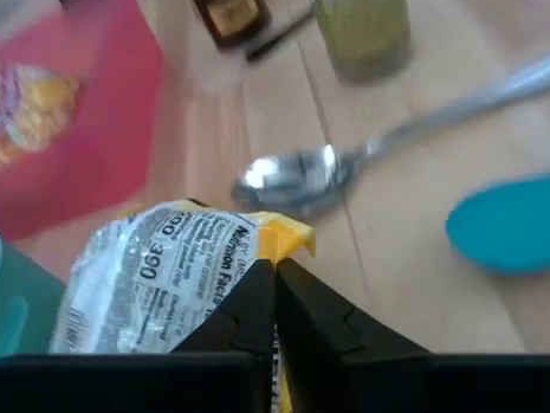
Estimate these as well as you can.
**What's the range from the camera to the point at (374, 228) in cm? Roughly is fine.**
18

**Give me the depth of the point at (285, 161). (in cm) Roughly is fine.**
19

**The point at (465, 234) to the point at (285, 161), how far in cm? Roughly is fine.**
9

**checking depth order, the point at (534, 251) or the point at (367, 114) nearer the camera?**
point at (534, 251)

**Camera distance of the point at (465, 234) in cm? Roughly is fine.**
14

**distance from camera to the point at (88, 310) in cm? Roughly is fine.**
13

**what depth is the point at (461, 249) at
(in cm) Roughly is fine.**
14

